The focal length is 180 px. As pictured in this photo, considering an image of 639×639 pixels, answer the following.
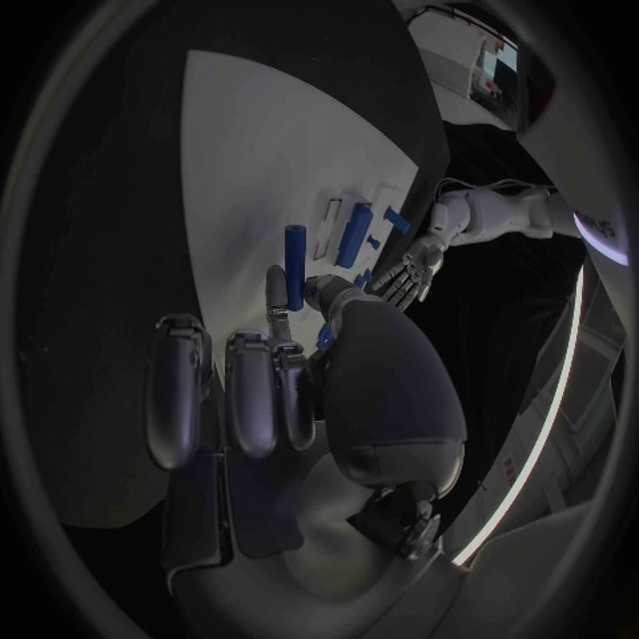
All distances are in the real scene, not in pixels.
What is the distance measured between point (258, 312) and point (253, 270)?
4.7cm

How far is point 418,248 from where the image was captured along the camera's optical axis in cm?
39.9

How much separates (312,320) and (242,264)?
0.172m

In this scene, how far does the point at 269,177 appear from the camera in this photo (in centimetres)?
10.4

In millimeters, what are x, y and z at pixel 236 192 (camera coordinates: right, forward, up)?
(-48, 94, 62)

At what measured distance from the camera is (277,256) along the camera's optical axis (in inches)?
6.16

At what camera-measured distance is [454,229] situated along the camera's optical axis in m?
0.359

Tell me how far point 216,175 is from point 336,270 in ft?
0.639

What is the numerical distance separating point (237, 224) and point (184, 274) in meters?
0.046

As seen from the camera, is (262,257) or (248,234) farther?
(262,257)

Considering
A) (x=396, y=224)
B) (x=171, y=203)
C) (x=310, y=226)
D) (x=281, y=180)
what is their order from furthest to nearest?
(x=396, y=224), (x=310, y=226), (x=281, y=180), (x=171, y=203)

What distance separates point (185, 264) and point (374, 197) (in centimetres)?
23.1

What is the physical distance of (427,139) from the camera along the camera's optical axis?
23.5cm

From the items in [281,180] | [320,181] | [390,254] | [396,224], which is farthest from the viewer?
[390,254]

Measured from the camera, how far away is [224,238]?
107mm

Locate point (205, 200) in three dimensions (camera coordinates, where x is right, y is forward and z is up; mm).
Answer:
(-62, 83, 54)

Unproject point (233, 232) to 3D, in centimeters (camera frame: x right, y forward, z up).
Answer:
(-5.5, 10.9, 4.7)

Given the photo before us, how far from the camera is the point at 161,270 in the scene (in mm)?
86

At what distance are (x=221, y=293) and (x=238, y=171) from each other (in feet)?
0.249

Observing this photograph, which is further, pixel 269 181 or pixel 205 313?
pixel 205 313

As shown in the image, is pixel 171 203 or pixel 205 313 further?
pixel 205 313

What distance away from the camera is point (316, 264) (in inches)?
8.09

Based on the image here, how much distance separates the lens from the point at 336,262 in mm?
211
